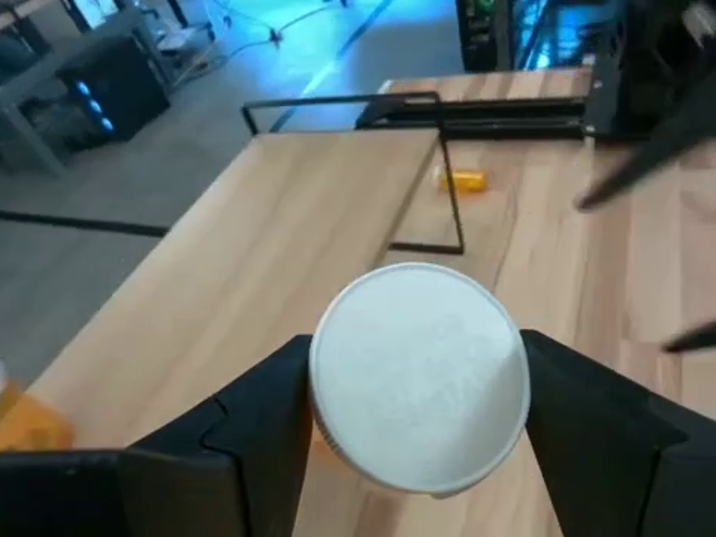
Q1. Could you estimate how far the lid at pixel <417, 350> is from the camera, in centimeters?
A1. 9.1 centimeters

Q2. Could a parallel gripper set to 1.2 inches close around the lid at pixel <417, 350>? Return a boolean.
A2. false

